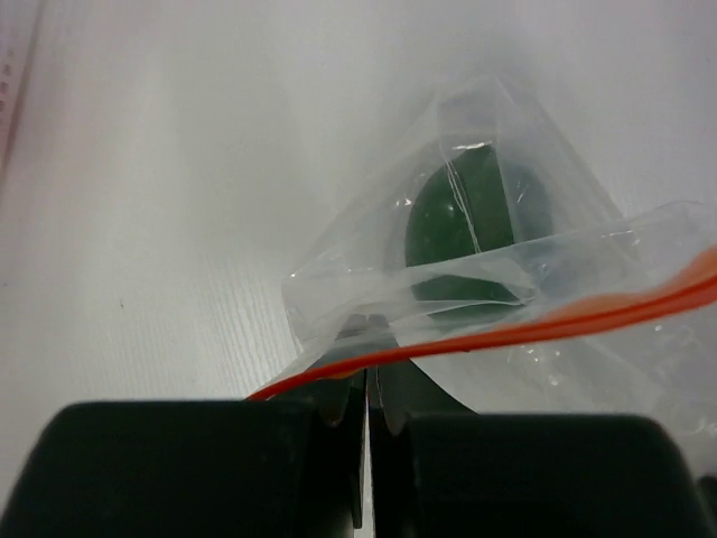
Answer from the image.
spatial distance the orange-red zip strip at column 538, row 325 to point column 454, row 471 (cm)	22.4
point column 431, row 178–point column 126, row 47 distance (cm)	20.0
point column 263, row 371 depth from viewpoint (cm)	26.4
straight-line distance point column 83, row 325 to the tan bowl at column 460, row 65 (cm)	tan bowl not found
